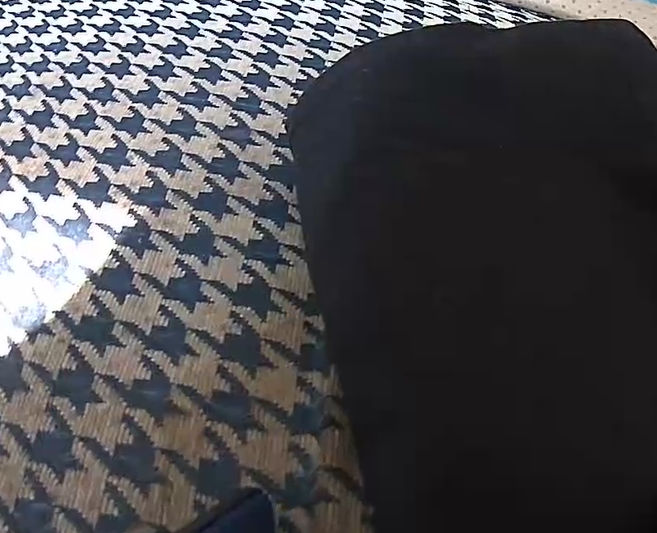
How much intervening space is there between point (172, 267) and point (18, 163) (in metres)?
0.102

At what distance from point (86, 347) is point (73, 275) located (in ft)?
0.109

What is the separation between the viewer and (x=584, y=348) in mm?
152

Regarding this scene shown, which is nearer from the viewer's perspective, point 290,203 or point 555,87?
point 555,87

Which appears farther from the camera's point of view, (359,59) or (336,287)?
(359,59)

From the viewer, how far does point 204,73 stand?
29.7 cm

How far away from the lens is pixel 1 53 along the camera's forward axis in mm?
307

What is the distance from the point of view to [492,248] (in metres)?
0.170

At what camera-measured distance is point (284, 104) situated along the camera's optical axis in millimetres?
285

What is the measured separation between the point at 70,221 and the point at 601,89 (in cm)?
20.3

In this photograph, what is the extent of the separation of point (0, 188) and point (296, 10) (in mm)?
208

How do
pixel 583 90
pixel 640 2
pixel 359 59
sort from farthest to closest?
pixel 640 2 → pixel 359 59 → pixel 583 90

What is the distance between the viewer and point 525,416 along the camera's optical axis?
0.143 m

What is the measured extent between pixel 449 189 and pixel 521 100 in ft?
0.160

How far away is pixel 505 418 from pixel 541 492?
21 mm

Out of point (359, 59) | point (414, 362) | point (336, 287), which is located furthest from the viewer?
point (359, 59)

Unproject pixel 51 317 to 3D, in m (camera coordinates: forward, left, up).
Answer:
(0.189, 0.094, -0.013)

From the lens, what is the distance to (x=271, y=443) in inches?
6.40

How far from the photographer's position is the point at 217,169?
0.249m

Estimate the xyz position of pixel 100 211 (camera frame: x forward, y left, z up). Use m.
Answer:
(0.228, 0.090, 0.023)

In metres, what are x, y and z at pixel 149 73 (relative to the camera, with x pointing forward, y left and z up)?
(0.294, 0.095, 0.100)

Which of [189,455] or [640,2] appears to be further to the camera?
[640,2]

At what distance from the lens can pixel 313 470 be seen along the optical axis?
0.514ft
